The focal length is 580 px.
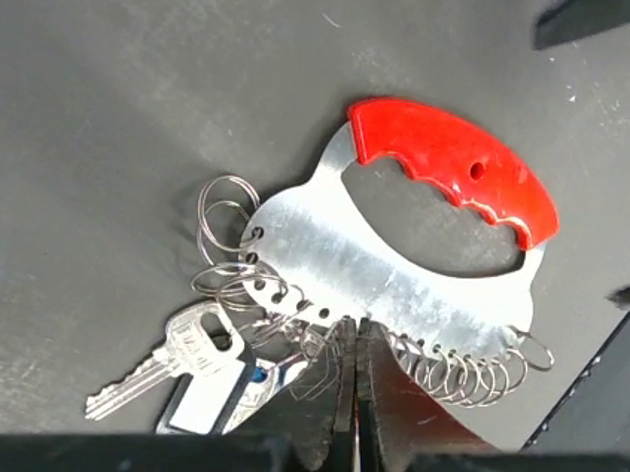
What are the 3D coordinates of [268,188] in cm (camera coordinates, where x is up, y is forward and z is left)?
(1.5, 18.8, 1.4)

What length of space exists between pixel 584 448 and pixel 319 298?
8.69 inches

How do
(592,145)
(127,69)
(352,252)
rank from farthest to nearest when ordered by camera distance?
1. (592,145)
2. (352,252)
3. (127,69)

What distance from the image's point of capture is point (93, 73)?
0.511 feet

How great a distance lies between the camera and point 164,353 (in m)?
0.188

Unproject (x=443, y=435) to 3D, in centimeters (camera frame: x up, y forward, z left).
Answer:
(-2.7, 7.7, -1.7)

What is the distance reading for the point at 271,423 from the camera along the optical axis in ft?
0.274

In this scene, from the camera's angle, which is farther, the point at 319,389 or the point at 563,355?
the point at 563,355

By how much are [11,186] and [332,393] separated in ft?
0.356

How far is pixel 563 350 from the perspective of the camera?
290 mm

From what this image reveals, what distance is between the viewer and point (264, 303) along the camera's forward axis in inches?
7.72

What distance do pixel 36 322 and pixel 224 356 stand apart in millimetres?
58

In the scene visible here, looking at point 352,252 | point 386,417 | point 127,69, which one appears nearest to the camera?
point 386,417

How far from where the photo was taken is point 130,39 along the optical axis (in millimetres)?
157

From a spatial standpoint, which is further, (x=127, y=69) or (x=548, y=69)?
(x=548, y=69)

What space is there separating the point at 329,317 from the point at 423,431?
0.131 meters

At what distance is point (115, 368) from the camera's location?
0.184m

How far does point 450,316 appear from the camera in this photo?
24.0 centimetres

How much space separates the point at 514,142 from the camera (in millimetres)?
229

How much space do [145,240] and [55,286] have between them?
0.028 meters

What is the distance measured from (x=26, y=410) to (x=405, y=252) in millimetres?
137

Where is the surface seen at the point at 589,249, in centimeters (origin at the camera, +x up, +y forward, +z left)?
(-0.6, 27.3, -13.3)

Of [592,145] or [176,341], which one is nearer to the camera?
[176,341]
